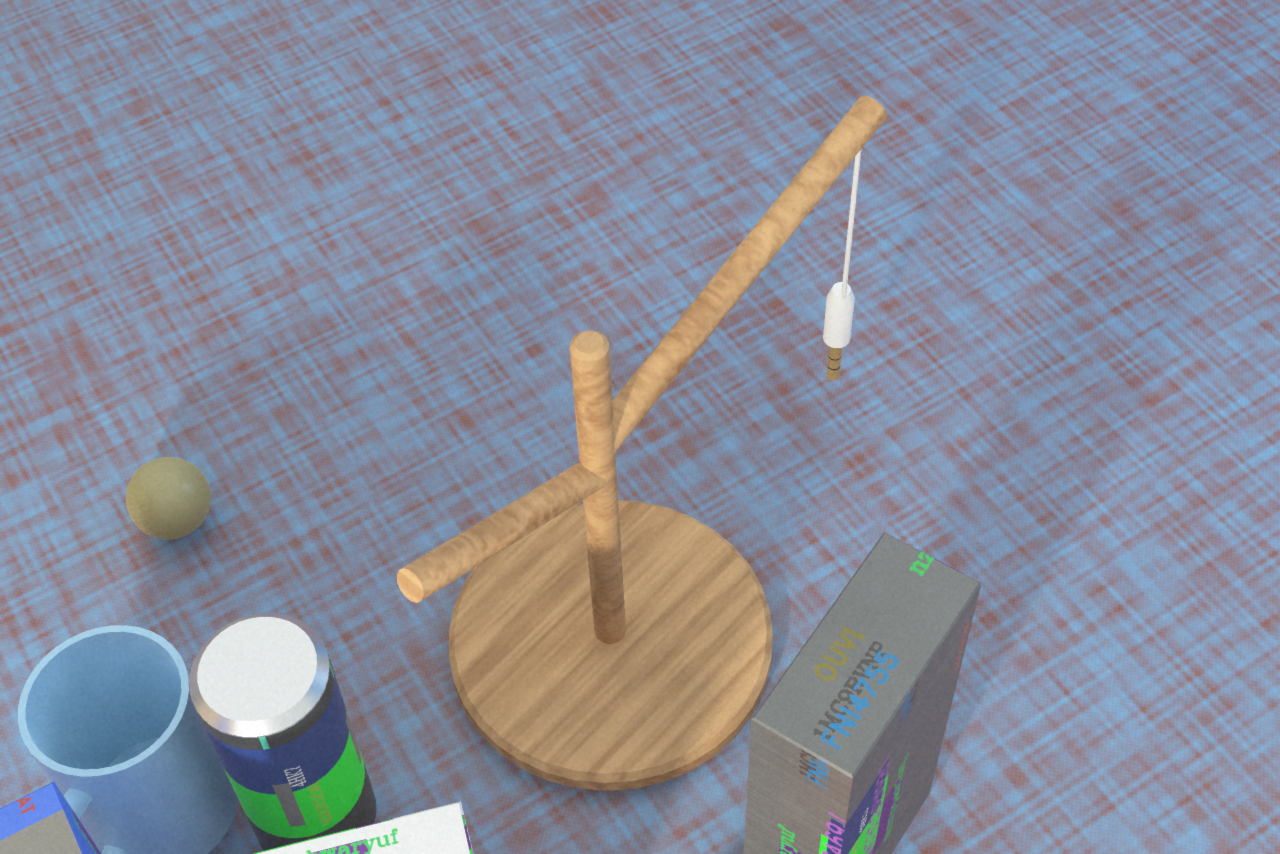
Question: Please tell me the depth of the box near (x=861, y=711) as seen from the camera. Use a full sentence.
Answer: From the lens, the box near (x=861, y=711) is about 606 mm away.

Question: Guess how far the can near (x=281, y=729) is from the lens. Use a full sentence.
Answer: The distance from the camera to the can near (x=281, y=729) is 657 mm.

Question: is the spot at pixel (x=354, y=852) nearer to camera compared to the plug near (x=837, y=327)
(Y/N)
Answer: Y.

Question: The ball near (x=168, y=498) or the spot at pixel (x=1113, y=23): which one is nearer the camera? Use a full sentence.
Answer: The nearer to the camera, of the ball near (x=168, y=498) and the spot at pixel (x=1113, y=23), is the ball near (x=168, y=498).

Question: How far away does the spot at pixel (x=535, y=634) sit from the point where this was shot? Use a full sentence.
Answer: The picture puts the spot at pixel (x=535, y=634) at a depth of 812 mm.

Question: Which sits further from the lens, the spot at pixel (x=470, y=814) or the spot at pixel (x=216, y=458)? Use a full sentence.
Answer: Measured from the camera, the farther of the spot at pixel (x=216, y=458) and the spot at pixel (x=470, y=814) is the spot at pixel (x=216, y=458).

